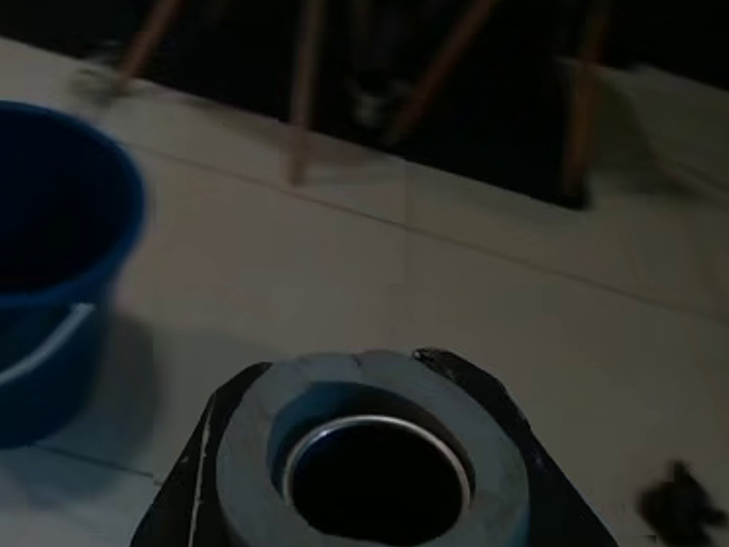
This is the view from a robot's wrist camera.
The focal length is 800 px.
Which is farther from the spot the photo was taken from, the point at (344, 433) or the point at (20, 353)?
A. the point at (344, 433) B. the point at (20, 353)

B.

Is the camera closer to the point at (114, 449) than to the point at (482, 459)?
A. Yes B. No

B.

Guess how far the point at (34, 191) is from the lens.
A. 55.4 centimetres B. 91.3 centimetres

B.

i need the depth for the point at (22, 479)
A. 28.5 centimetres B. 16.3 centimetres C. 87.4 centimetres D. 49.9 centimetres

C.

